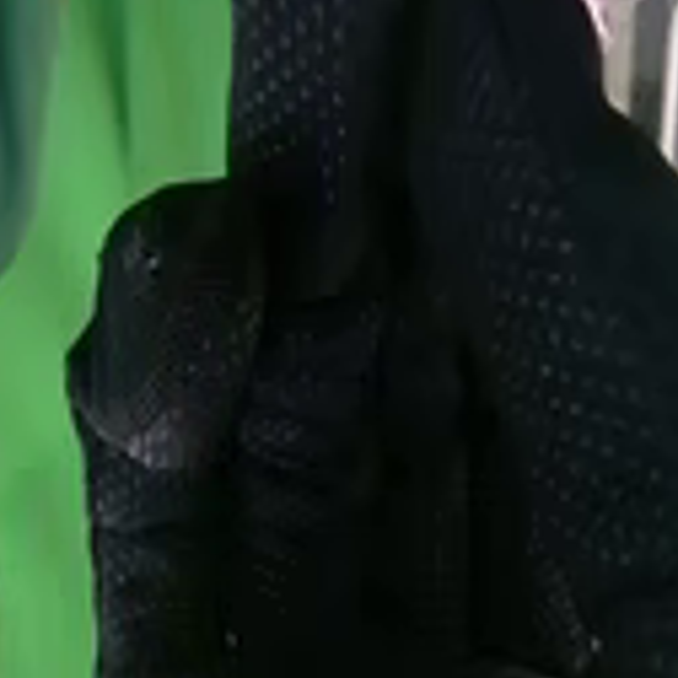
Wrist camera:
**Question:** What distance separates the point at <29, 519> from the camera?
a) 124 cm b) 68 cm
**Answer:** a

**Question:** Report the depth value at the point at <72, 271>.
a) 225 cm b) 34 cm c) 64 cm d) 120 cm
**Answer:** d

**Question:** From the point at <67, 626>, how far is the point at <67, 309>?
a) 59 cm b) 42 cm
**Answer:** b

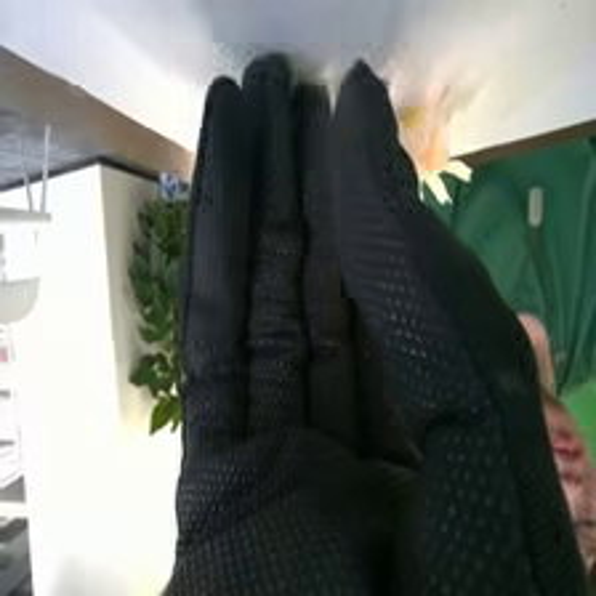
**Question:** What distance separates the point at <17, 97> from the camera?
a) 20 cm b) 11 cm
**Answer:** b

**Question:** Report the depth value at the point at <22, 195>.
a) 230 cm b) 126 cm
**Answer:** a

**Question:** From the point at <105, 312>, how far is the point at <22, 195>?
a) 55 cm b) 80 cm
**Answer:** b

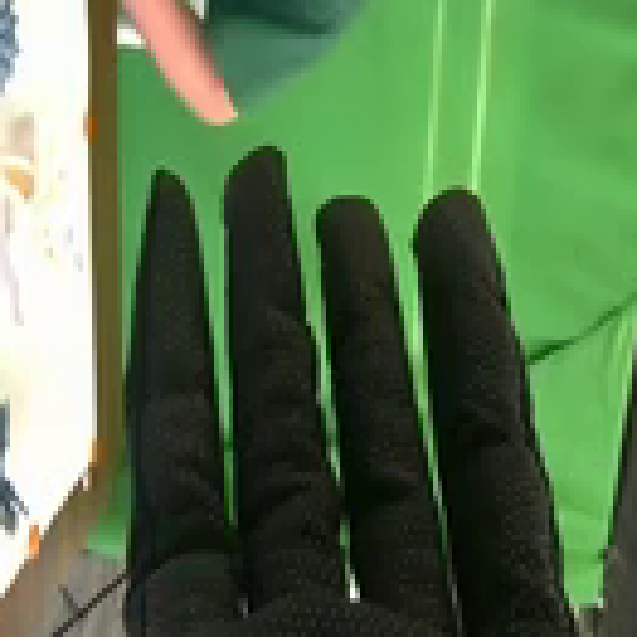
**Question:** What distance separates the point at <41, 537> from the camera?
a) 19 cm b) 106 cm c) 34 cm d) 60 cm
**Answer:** c

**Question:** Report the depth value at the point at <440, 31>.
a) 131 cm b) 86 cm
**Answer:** a

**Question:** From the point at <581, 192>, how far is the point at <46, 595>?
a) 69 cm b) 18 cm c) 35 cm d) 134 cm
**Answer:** d

